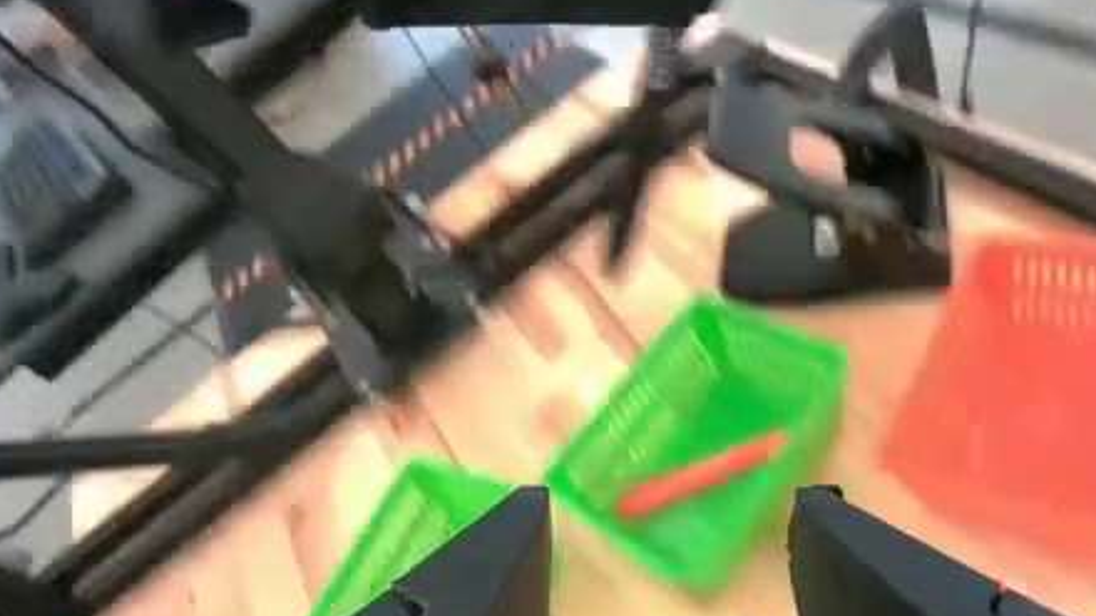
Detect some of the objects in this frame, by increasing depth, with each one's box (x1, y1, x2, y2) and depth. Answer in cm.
red marker: [616, 430, 788, 519]; 46.6 cm
green plastic basket: [547, 298, 847, 591]; 51.1 cm

